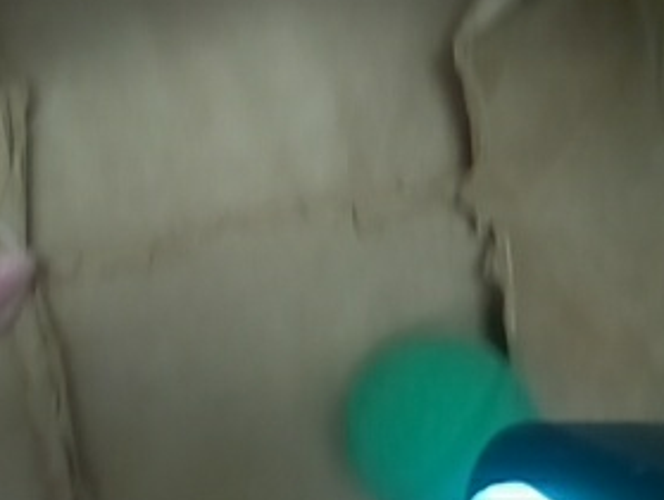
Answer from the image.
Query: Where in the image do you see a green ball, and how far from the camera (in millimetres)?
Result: (429, 420), 158 mm
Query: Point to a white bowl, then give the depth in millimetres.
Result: White bowl not visible.
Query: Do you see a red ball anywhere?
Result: No.
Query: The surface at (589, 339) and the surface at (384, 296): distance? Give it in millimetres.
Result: 50 mm.
